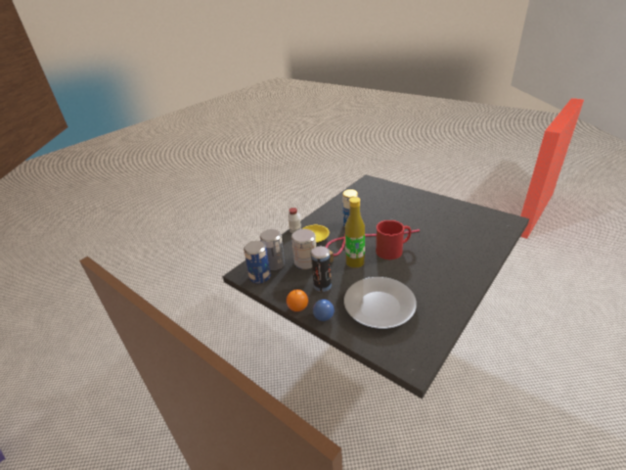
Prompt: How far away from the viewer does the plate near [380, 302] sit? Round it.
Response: 108 cm

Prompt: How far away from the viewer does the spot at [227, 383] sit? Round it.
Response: 60 cm

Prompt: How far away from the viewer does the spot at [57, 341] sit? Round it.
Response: 210 cm

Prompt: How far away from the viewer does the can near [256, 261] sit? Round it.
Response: 113 cm

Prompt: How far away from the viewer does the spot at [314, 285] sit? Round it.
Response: 113 cm

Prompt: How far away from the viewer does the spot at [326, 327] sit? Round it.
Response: 102 cm

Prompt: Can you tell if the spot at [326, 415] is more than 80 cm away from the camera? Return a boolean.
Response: True

